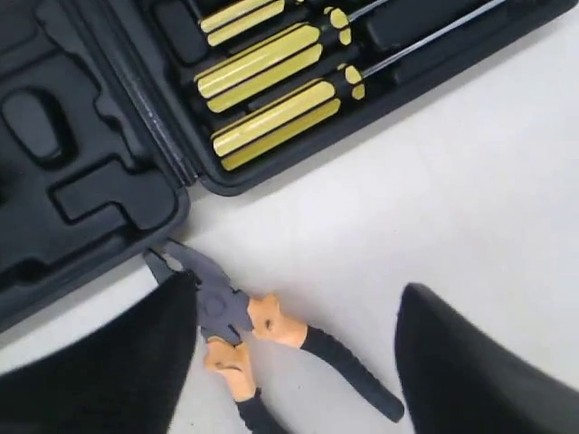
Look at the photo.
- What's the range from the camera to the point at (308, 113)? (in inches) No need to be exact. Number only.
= 8
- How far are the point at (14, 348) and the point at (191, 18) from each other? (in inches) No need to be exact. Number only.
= 7
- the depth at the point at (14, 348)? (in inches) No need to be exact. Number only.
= 8
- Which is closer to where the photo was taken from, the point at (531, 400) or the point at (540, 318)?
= point at (531, 400)
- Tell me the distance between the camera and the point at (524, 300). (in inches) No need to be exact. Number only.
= 10
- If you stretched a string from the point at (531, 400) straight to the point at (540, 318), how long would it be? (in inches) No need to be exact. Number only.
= 8
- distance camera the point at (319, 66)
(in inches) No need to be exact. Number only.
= 9
